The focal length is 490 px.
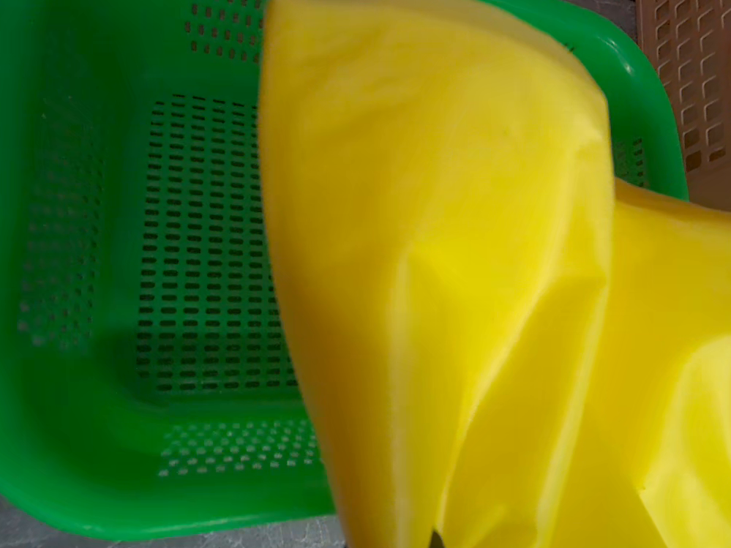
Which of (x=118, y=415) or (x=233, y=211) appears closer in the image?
(x=118, y=415)

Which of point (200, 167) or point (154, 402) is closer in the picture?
point (154, 402)

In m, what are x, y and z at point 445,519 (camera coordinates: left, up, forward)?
(-0.016, -0.044, 0.093)

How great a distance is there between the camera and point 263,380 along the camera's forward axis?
290 millimetres

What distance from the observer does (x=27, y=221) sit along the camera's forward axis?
0.655 feet

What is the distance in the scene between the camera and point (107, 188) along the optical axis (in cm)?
27.5

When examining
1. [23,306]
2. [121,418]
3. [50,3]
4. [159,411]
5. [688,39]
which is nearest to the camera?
[23,306]

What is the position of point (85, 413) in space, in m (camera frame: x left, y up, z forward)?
(0.122, -0.058, 0.225)

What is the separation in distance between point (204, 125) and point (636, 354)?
27.4cm

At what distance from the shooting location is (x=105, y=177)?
27.4 centimetres

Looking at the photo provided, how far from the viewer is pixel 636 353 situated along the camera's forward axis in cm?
12.1

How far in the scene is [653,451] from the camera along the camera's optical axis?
0.394 feet

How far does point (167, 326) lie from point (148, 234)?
51mm

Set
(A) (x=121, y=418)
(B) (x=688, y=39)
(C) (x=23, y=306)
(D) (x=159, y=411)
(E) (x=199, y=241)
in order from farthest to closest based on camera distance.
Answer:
(B) (x=688, y=39), (E) (x=199, y=241), (D) (x=159, y=411), (A) (x=121, y=418), (C) (x=23, y=306)

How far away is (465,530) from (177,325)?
225mm

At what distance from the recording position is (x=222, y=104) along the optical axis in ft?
1.047

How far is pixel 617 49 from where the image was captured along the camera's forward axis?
32.2 cm

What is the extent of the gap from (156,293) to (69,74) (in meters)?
0.108

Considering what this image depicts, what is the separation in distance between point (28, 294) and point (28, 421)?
47mm

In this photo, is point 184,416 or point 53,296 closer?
point 53,296

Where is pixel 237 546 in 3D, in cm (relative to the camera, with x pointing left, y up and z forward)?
(7.0, -14.1, 27.6)

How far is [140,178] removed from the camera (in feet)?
0.961

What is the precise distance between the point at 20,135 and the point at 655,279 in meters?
0.226
